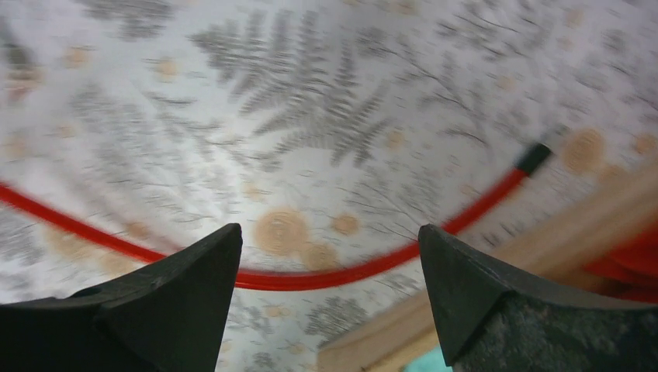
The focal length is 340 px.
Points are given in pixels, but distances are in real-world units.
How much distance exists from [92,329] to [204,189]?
0.223 m

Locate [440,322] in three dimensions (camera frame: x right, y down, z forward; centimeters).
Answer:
(3.9, 4.8, 12.1)

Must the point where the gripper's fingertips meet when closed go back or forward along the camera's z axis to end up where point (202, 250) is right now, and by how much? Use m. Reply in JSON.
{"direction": "back", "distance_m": 0.043}

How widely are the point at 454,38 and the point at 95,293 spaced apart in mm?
265

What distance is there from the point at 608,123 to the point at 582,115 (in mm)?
26

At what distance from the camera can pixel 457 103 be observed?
0.263m

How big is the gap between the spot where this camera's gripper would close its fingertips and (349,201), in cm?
13.3

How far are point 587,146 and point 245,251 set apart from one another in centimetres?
30.4

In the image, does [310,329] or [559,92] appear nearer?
[559,92]

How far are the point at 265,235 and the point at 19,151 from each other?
196mm

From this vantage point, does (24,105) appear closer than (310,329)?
Yes

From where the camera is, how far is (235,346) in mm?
315

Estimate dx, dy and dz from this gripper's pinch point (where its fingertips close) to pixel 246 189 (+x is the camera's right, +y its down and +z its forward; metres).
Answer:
(-0.069, -0.018, 0.122)

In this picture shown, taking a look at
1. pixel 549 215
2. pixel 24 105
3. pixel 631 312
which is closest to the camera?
pixel 631 312

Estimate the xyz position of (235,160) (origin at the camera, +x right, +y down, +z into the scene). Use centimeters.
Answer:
(-7.6, -2.3, 26.4)

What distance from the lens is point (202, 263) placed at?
104mm

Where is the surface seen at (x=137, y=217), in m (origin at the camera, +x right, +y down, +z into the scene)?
(-0.159, 0.023, 0.272)

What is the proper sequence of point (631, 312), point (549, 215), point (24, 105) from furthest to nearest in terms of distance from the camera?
point (549, 215) > point (24, 105) > point (631, 312)

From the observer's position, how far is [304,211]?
0.921 ft

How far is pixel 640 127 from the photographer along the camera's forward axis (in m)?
0.280

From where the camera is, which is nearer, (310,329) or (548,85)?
(548,85)

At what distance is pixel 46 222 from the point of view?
10.55 inches

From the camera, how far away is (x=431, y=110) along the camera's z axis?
26.4cm

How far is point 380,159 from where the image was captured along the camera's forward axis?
10.72 inches

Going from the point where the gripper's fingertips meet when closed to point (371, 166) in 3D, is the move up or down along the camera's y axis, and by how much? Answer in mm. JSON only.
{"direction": "up", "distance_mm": 37}

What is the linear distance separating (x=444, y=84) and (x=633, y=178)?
7.17 inches

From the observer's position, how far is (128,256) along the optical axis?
282mm
